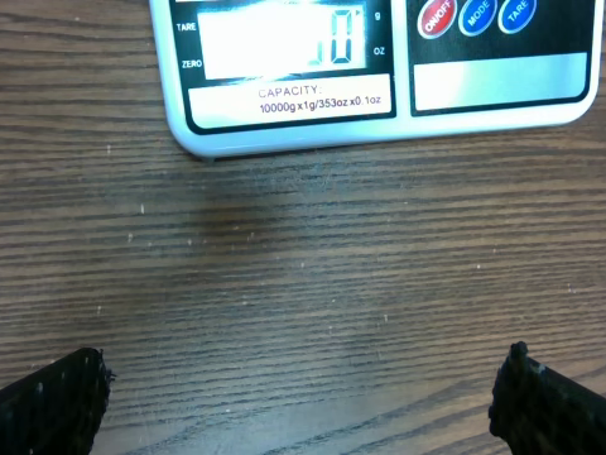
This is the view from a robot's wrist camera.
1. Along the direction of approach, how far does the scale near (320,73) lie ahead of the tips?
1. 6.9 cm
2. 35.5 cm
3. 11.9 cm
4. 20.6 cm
1.
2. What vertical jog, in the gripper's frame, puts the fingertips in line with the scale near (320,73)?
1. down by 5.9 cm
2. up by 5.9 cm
2.
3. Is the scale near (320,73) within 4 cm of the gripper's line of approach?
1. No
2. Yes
1.
